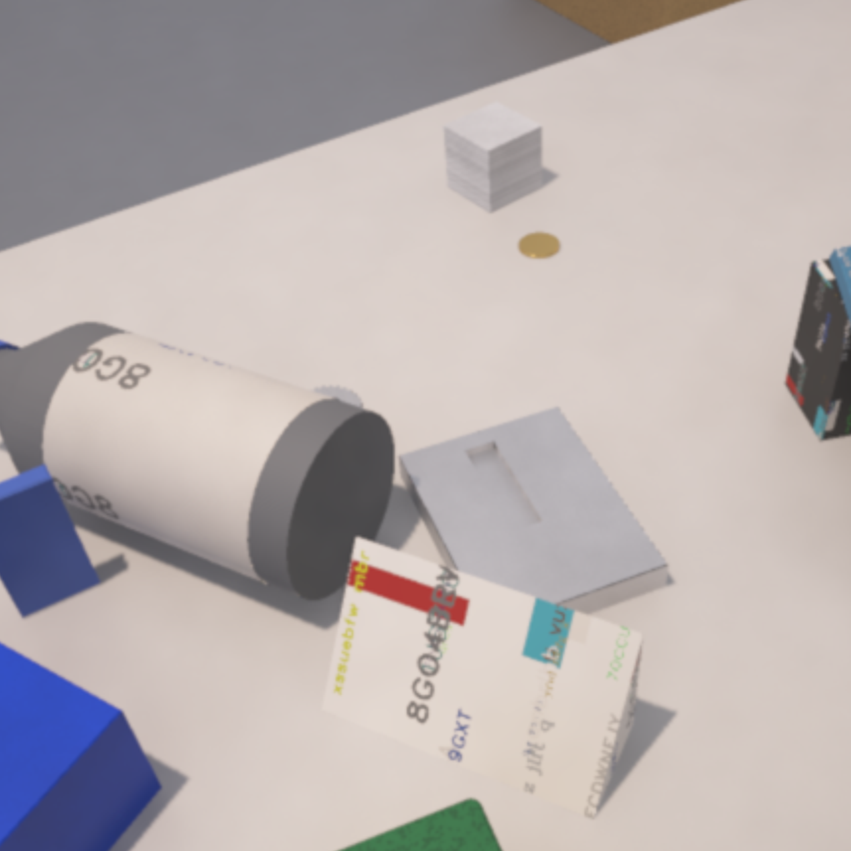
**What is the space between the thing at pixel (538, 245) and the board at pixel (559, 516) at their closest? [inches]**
Approximately 4.7 inches.

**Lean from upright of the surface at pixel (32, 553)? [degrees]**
Approximately 0°.

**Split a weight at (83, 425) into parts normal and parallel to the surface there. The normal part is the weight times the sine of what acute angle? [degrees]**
Approximately 46°.

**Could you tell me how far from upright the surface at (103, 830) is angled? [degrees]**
Approximately 0°.

